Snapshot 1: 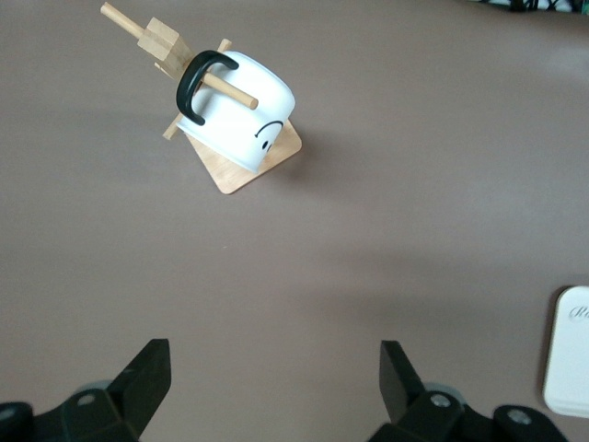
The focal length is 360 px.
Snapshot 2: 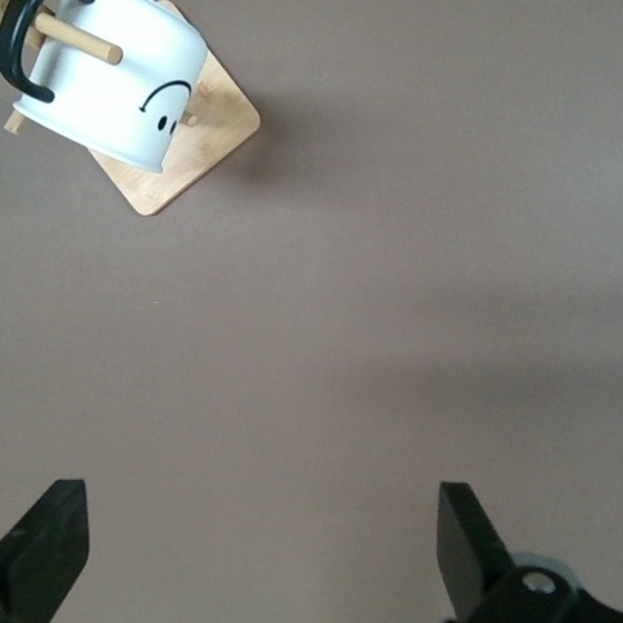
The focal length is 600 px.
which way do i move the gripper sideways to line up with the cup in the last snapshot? left
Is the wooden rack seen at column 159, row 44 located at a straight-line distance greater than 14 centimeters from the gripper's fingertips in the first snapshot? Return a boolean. true
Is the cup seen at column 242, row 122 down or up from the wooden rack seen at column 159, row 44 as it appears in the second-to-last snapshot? down
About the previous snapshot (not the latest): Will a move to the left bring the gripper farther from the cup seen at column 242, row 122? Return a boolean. false
